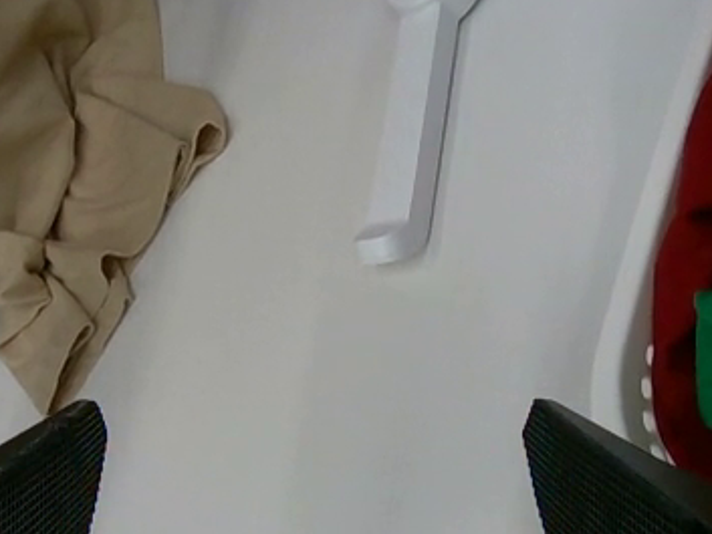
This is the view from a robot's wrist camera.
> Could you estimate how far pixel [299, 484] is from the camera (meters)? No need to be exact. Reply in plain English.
The distance between the lens and pixel [299, 484] is 0.41 meters.
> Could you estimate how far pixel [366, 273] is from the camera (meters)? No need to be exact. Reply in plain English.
The distance between the lens and pixel [366, 273] is 0.44 meters.
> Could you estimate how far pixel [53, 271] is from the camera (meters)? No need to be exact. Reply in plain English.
The distance between the lens and pixel [53, 271] is 0.59 meters.
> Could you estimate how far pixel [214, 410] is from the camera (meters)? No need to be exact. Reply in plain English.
The distance between the lens and pixel [214, 410] is 0.46 meters.
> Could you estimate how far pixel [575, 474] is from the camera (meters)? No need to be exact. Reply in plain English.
The distance between the lens and pixel [575, 474] is 0.12 meters.
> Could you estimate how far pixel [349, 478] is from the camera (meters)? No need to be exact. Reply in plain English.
The distance between the lens and pixel [349, 478] is 0.40 meters.
